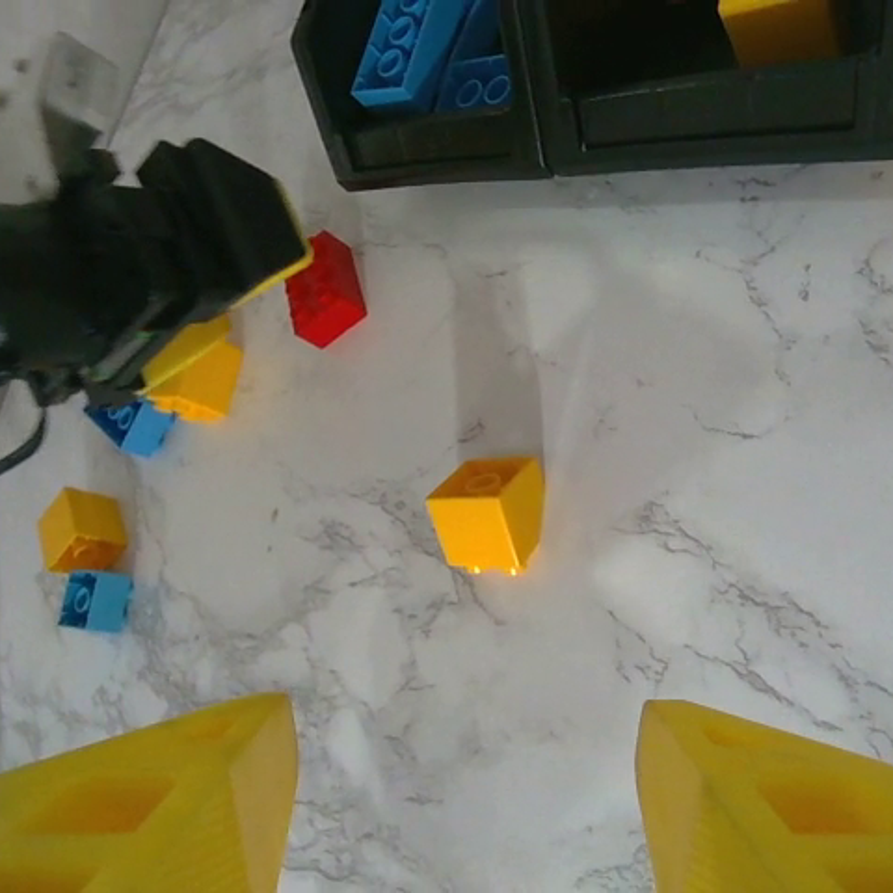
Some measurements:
If you widened the canvas to add room next to the blue lego @ [97, 596] on the side away from the blue brick @ [412, 38], which edge would you extend, right or left?

left

If the gripper swept sideways toward the blue lego @ [97, 596], which of its sides, left or right, would the gripper reach last, as seen from the camera?

left

Suppose the yellow cube @ [199, 391] and the yellow lego @ [486, 510] were shifted, keeping their distances from the camera, so it looked straight through both. Which would be in front, the yellow cube @ [199, 391] or the yellow lego @ [486, 510]?

the yellow lego

If the camera's far clipping plane were pulled steadily inward, which of the blue lego @ [97, 596] or the yellow lego @ [486, 510] would get clipped first?

the blue lego

To drag the yellow cube @ [199, 391] toward the middle of the image, which side of it do you hold, left or right?

right

The arm must reach the blue brick @ [412, 38], starting from the yellow cube @ [199, 391]; which direction across the image is that, right or left?

right

